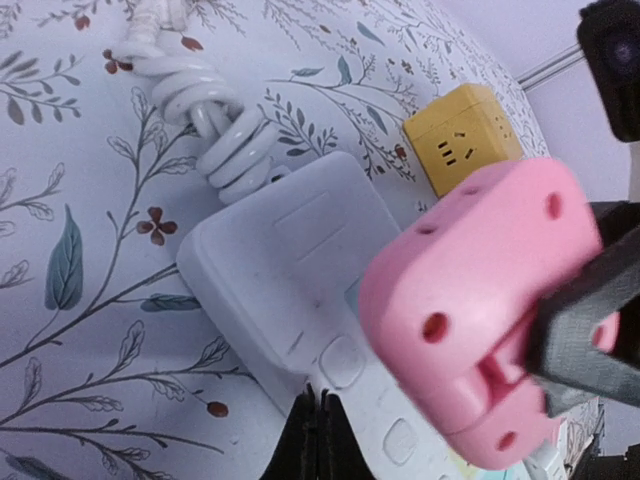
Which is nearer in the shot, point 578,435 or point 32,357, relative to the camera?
point 32,357

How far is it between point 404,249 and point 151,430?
98mm

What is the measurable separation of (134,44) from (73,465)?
153 millimetres

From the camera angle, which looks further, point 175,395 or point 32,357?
point 175,395

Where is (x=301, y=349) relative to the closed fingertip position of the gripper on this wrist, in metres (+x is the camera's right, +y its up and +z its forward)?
(-0.005, 0.018, 0.004)

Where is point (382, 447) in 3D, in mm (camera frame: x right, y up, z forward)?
(23, -75, 104)

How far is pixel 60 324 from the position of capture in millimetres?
84

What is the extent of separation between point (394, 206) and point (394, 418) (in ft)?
0.40

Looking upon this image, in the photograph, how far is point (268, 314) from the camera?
0.313ft

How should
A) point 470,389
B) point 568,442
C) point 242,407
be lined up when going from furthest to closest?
point 568,442 > point 242,407 > point 470,389

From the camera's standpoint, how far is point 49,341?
80 mm

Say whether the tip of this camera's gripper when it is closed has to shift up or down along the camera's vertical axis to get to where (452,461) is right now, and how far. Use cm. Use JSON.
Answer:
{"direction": "down", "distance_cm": 5.0}

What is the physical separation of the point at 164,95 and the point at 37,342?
0.310 feet

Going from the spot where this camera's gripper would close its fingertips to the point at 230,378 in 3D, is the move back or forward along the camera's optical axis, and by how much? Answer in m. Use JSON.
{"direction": "forward", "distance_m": 0.019}

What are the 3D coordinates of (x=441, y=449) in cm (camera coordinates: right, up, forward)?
(5.3, -9.2, 12.0)

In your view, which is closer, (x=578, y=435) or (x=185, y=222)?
(x=185, y=222)

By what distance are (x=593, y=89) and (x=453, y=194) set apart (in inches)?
31.18

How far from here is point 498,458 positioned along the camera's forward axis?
0.06 m

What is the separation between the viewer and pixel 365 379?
0.11 meters

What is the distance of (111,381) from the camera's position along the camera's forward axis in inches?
3.48

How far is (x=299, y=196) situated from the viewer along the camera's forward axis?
0.11m

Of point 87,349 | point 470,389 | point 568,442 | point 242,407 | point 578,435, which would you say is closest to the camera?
point 470,389

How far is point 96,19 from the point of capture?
0.377 feet

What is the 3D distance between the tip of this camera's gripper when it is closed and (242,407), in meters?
0.03

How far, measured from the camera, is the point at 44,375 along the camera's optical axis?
7.6cm

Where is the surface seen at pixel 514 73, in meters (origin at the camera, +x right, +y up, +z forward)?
(0.451, 0.369, 0.629)

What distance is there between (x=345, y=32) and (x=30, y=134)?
0.726 ft
